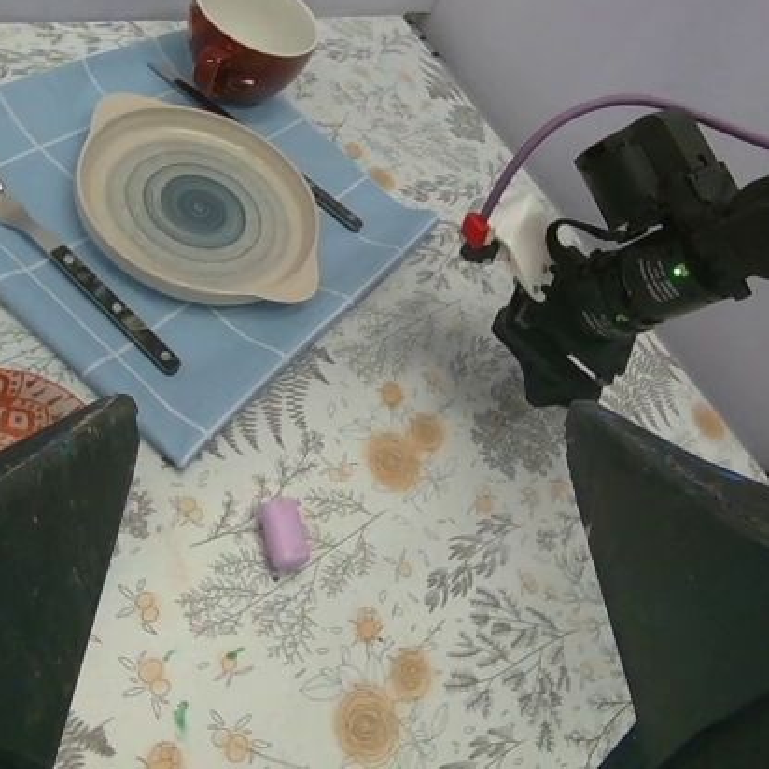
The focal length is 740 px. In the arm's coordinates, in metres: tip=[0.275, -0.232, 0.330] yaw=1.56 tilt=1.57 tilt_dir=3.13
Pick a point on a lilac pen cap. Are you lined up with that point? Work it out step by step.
Lilac pen cap: pixel (286, 540)
Where the gripper would land, going straight down: (87, 714)
Error right in the picture ≈ 0.091 m
Error up in the picture ≈ 0.101 m
Picture right, in the arm's axes = (cos(yaw), sin(yaw)) = (cos(1.56), sin(1.56)) = (0.011, 1.000)
Picture up, in the arm's axes = (-sin(yaw), cos(yaw)) = (-1.000, 0.011)
Move = error right × picture right + error up × picture up = 0.091 × (0.011, 1.000) + 0.101 × (-1.000, 0.011) = (-0.100, 0.092) m
Goal = tip + move = (0.275, -0.232) + (-0.100, 0.092) = (0.175, -0.140) m
Length of the move = √((-0.100)² + 0.092²) = 0.136 m
Lined up (within 0.02 m)? 0.136 ≥ 0.02, so no
